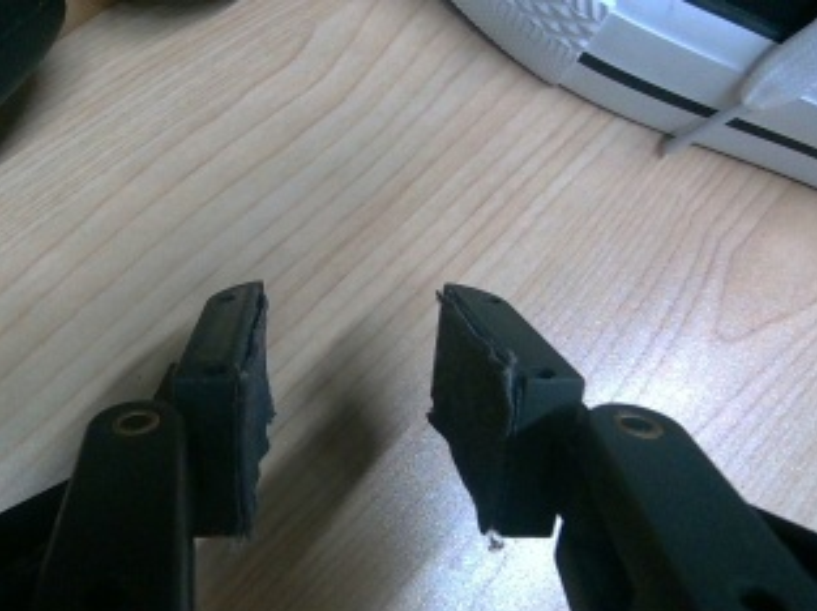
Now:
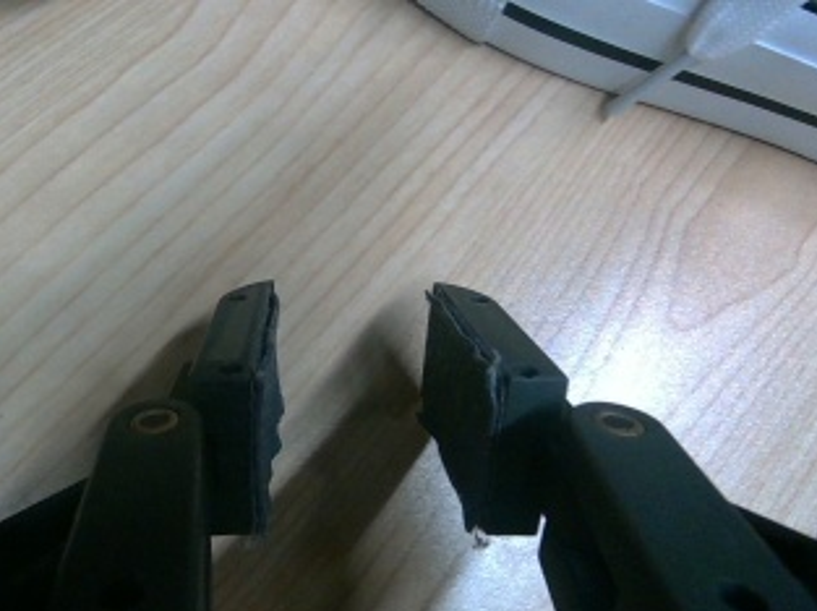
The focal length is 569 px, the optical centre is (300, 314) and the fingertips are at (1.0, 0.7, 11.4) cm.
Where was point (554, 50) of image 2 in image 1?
[621, 95]
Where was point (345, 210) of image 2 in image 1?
[436, 221]
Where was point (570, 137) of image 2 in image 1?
[631, 169]
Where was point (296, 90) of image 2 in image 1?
[394, 116]
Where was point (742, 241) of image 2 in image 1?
[782, 267]
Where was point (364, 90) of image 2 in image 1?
[453, 120]
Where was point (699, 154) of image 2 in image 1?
[745, 191]
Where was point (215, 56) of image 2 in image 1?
[325, 83]
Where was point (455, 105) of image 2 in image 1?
[532, 137]
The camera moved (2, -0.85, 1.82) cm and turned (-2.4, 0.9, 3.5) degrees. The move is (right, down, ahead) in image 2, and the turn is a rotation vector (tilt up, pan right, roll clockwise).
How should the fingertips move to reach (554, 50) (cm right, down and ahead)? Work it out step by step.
Same point in image 1: (621, 95)
Lens distortion: small
Corrected for the turn = (621, 95) rotated by (2.4, -0.9, -3.5) degrees = (600, 50)
Disparity in x = 600 - 554 = 46 px
Pixels from centre = 600 - 300 = 300 px
Depth = (focal length · move right - pixels from centre · move ahead) / disparity = (569 · 2 - 300 · 1.82) / 46 = (1138 - 546) / 46 = 592 / 46 = 12.9 cm
Right of the camera = (x - centre x) · depth / focal length = (554 - 300) · 12.9 / 569 = 5.8 cm
Down from the camera = (y - centre y) · depth / focal length = (50 - 314) · 12.9 / 569 = -6.0 cm
Offset = (right, down, depth) - fingertips = (5.8, -6.0, 12.9) - (1.0, 0.7, 11.4) = (4.8, -6.7, 1.5) cm
Between the fingers? no
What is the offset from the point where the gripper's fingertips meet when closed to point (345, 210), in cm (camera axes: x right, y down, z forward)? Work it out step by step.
Same point in image 1: (436, 221)
Lens distortion: small
Corrected for the turn = (436, 221) rotated by (2.4, -0.9, -3.5) degrees = (421, 189)
Disparity in x = 421 - 345 = 76 px
Pixels from centre = 421 - 300 = 121 px
Depth = (focal length · move right - pixels from centre · move ahead) / disparity = (569 · 2 - 121 · 1.82) / 76 = (1138 - 220.22) / 76 = 917.78 / 76 = 12.1 cm
Right of the camera = (x - centre x) · depth / focal length = (345 - 300) · 12.1 / 569 = 1.0 cm
Down from the camera = (y - centre y) · depth / focal length = (210 - 314) · 12.1 / 569 = -2.2 cm
Offset = (right, down, depth) - fingertips = (1.0, -2.2, 12.1) - (1.0, 0.7, 11.4) = (0.0, -2.9, 0.7) cm
Between the fingers? no
